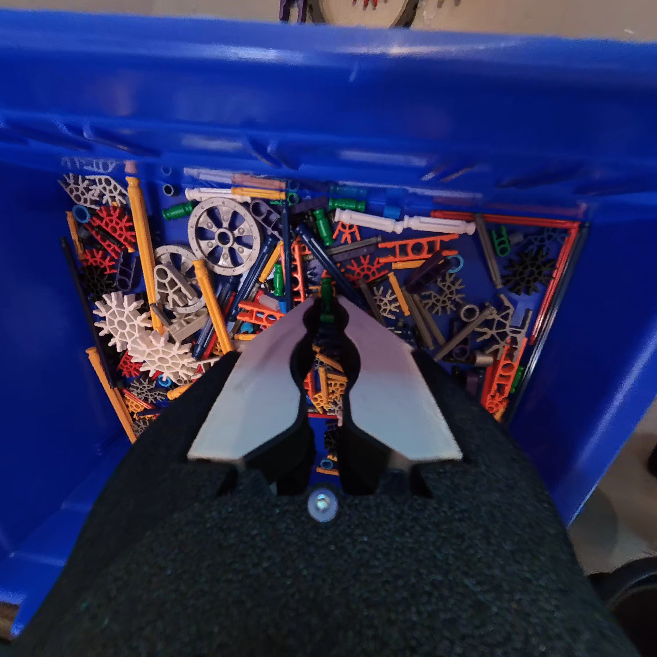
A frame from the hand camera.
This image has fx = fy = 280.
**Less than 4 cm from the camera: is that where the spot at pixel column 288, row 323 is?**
Nope

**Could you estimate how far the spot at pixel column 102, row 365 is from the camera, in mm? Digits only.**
174

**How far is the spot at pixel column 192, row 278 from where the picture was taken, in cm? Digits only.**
15.9

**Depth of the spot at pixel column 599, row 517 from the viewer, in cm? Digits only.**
20.1

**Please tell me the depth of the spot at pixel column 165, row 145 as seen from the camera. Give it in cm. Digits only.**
7.9

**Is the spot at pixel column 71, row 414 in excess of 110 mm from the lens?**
Yep

